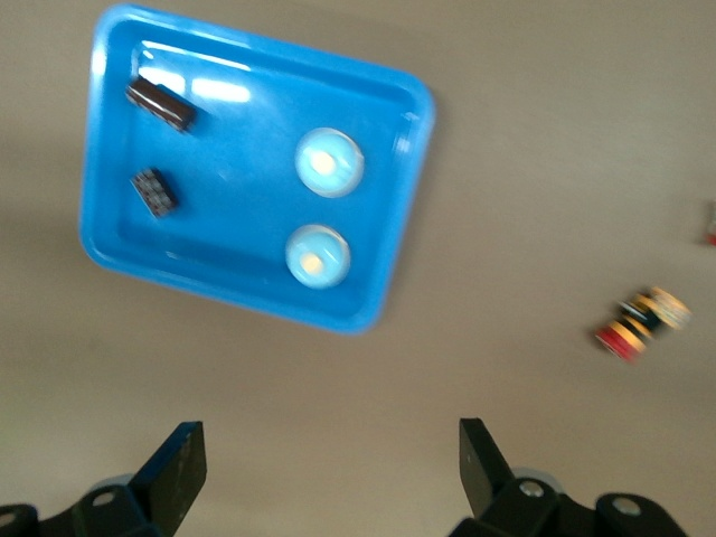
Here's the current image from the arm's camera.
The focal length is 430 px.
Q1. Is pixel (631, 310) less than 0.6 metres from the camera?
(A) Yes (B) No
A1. A

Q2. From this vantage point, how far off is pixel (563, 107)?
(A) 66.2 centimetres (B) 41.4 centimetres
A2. B

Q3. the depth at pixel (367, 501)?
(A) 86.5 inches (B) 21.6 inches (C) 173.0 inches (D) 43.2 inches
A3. B

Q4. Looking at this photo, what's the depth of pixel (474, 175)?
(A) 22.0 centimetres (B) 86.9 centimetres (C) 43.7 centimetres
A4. C

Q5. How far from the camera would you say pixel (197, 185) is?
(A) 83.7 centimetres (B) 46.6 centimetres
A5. B

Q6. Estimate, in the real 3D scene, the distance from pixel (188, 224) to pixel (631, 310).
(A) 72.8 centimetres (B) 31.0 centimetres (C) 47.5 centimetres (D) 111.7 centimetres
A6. C

